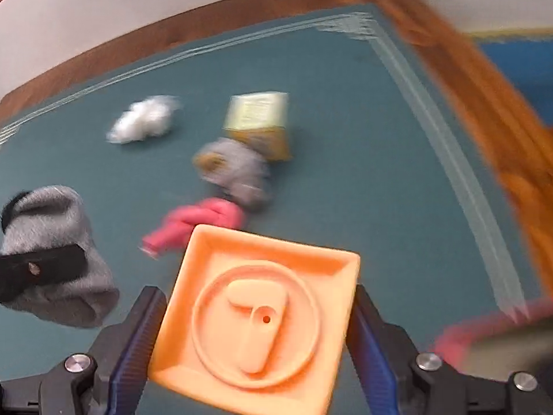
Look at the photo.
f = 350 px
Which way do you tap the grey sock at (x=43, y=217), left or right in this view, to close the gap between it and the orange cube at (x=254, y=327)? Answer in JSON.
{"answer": "right"}
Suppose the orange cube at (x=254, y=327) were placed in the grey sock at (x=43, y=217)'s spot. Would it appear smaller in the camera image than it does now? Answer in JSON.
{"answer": "yes"}
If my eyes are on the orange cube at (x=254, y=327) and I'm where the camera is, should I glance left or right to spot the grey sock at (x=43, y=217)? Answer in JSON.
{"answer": "left"}
